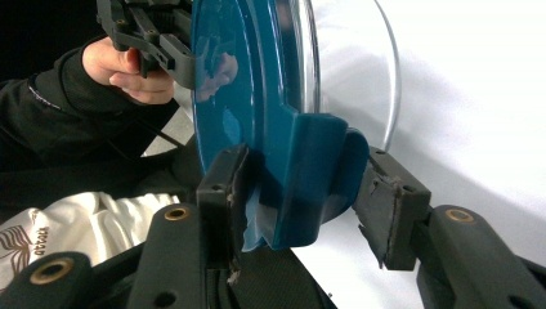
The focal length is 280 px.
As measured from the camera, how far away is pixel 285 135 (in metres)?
0.08

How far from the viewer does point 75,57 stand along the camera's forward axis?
29.3 centimetres

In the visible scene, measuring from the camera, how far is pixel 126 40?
0.20 meters

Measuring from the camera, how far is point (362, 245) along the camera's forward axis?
152mm

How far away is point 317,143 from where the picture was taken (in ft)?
0.26

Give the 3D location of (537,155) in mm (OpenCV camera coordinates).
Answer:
(116, 0, 121)

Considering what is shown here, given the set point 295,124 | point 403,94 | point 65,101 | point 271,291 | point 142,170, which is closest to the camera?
point 295,124

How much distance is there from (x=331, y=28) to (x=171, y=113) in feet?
4.51

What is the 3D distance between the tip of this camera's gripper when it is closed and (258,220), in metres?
0.03

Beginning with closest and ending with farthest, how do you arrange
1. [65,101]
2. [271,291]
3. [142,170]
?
[271,291] < [65,101] < [142,170]

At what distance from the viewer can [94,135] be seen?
0.37 meters

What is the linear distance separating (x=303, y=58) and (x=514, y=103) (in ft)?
0.40

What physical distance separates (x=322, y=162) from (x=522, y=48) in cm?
14.1

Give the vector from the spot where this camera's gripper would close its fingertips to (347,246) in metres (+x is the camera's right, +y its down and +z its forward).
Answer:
(0.033, 0.046, 0.045)

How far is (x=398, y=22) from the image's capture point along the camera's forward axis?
0.20 m

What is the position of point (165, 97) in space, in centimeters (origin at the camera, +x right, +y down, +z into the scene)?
(-11.2, -5.9, 29.2)

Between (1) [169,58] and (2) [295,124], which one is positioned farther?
(1) [169,58]

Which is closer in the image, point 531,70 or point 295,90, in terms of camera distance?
point 295,90

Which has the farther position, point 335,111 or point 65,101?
point 65,101

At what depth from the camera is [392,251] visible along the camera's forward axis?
0.07m

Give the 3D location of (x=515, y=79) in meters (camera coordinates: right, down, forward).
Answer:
(0.121, -0.037, 0.138)

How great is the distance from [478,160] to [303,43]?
111 mm

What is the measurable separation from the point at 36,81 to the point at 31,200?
144 mm

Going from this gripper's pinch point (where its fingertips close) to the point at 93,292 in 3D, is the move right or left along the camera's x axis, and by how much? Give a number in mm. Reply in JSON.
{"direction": "left", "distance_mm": 45}

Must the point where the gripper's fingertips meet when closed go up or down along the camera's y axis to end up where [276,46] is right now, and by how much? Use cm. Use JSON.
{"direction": "up", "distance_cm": 3.7}

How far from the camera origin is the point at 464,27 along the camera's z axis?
0.546 feet

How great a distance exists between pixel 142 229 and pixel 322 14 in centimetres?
30.4
